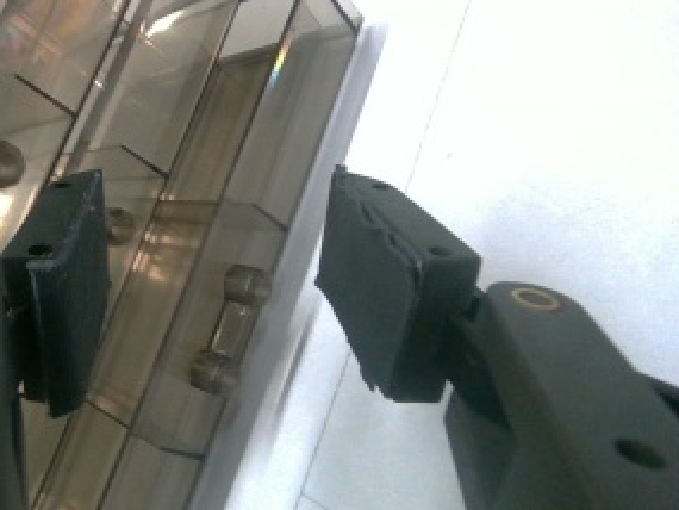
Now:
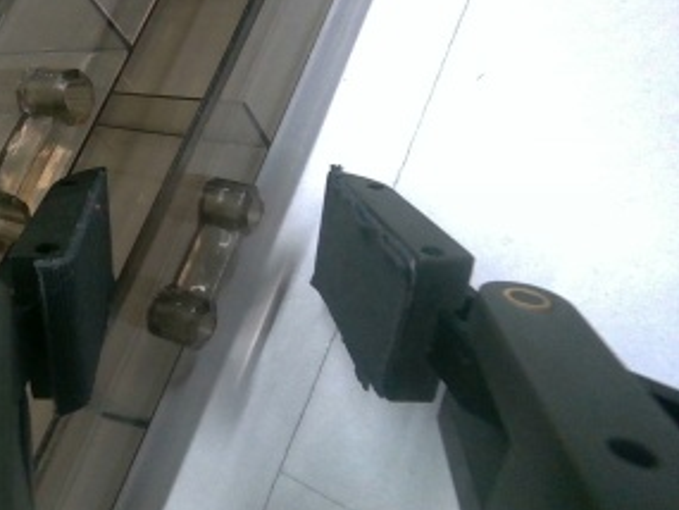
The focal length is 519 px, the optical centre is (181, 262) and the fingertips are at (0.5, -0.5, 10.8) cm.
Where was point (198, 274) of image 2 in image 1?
[223, 339]
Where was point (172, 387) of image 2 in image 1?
[222, 429]
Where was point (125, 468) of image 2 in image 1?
[186, 494]
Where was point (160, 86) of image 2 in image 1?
[195, 197]
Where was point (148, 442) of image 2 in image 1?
[207, 473]
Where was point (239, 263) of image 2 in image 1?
[269, 326]
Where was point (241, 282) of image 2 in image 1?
[270, 343]
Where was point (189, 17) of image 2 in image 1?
[223, 145]
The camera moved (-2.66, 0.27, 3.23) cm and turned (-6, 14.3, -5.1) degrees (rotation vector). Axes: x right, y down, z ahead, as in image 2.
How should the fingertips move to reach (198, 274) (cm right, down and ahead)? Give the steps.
Same point in image 1: (223, 339)
Lens distortion: small
Without the rotation = (223, 339) rotated by (6, -14.3, 5.1) degrees = (88, 282)
Parallax in x = 88 − 198 = -110 px
Pixels from centre = 88 − 181 = -93 px
Depth = (focal length × move right − pixels from centre × move ahead) ÷ parallax = (519 × (-2.66) − (-93) × 3.23) ÷ (-110) = (-1380.54 − (-300.39)) ÷ (-110) = -1080.15 ÷ (-110) = 9.8 cm
Right of the camera = (x − centre x) × depth ÷ focal length = (198 − 181) × 9.8 ÷ 519 = 0.3 cm
Down from the camera = (y − centre y) × depth ÷ focal length = (274 − 262) × 9.8 ÷ 519 = 0.2 cm
From the fingertips = (right, down, depth) − fingertips = (0.3, 0.2, 9.8) − (0.5, -0.5, 10.8) = (-0.2, 0.7, -1.0) cm
Between the fingers? yes
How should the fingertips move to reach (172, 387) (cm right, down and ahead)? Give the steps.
Same point in image 1: (222, 429)
Lens distortion: small
Without the rotation = (222, 429) rotated by (6, -14.3, 5.1) degrees = (80, 370)
Parallax in x = 80 − 172 = -92 px
Pixels from centre = 80 − 181 = -101 px
Depth = (focal length × move right − pixels from centre × move ahead) ÷ parallax = (519 × (-2.66) − (-101) × 3.23) ÷ (-92) = (-1380.54 − (-326.23)) ÷ (-92) = -1054.31 ÷ (-92) = 11.5 cm
Right of the camera = (x − centre x) × depth ÷ focal length = (172 − 181) × 11.5 ÷ 519 = -0.2 cm
Down from the camera = (y − centre y) × depth ÷ focal length = (387 − 262) × 11.5 ÷ 519 = 2.8 cm
From the fingertips = (right, down, depth) − fingertips = (-0.2, 2.8, 11.5) − (0.5, -0.5, 10.8) = (-0.7, 3.3, 0.7) cm
Between the fingers? no
